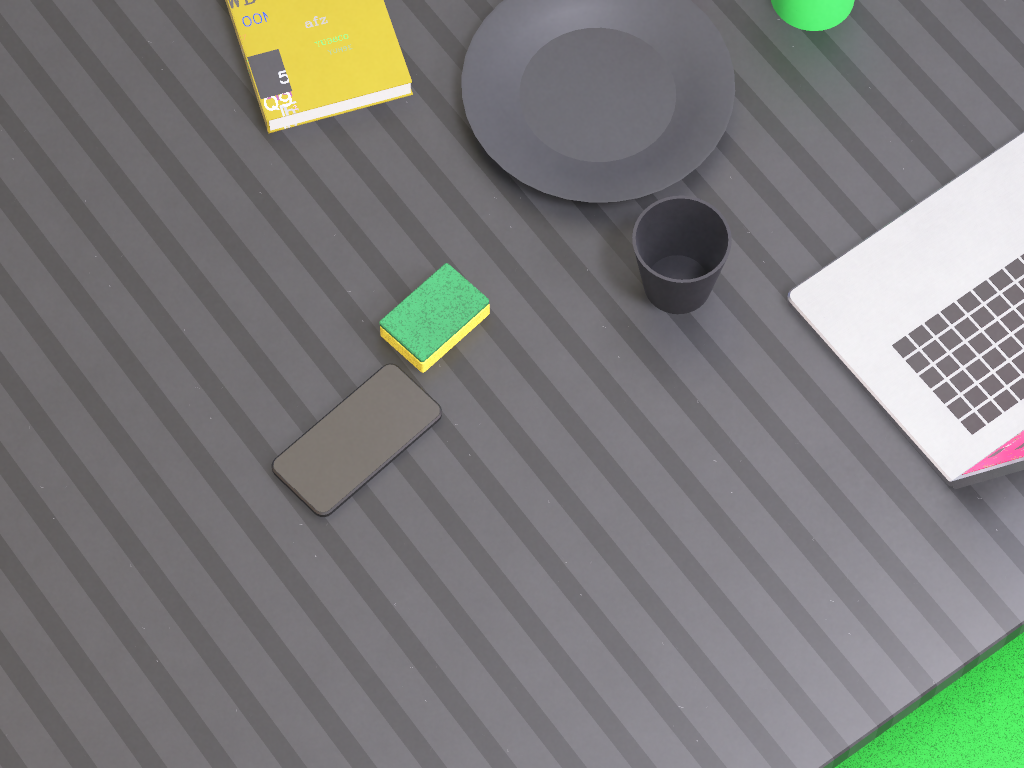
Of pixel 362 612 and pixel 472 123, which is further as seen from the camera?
pixel 472 123

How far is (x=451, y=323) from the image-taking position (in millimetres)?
2816

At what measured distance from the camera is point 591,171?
2907mm

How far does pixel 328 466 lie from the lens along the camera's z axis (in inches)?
109.23

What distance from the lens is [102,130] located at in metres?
2.936

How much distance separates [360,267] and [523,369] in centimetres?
18.2

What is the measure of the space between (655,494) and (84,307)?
1.796 feet

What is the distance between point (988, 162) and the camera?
290.6 cm

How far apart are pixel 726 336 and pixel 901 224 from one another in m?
0.196

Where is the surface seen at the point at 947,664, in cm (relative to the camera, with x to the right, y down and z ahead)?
(37.4, 24.1, 270.0)

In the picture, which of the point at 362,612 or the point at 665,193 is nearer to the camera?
the point at 362,612

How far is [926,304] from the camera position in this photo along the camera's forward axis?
9.321 ft

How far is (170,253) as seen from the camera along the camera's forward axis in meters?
2.878

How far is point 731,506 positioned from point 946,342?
25.1 centimetres

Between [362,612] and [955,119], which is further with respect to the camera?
[955,119]

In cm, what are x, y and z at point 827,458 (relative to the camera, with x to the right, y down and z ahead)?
(28.0, 6.6, 278.7)

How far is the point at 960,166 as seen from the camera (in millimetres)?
2918
